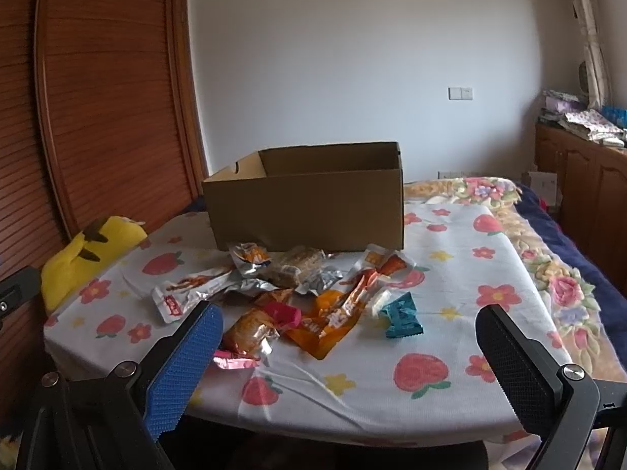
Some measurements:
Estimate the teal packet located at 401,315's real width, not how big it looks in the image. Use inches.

1.2 inches

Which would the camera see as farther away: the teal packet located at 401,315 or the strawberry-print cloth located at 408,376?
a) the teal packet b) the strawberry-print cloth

a) the teal packet

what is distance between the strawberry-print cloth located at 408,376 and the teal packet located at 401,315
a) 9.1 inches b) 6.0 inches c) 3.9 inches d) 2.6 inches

d) 2.6 inches

